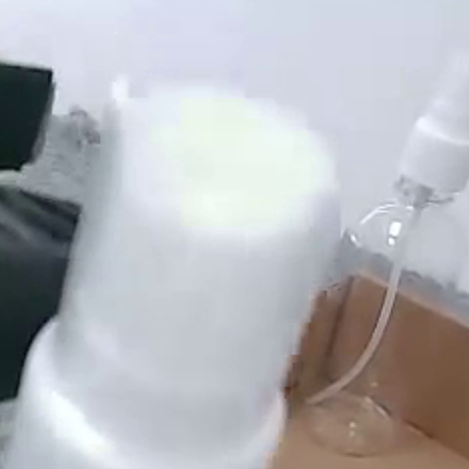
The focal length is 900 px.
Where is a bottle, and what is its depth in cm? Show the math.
Position in the image: (415, 235)
Edges: (339, 449), (467, 57)
Span in pixels = √((467 - 339)² + (449 - 57)²) = 412 px
Physical span ≈ 14.8 cm
Distance from the camera = focal length · physical span / span in pixels = 900 · 14.8 / 412 = 32.3 cm
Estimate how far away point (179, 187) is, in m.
0.07
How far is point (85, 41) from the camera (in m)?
0.60
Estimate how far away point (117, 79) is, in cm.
58.9
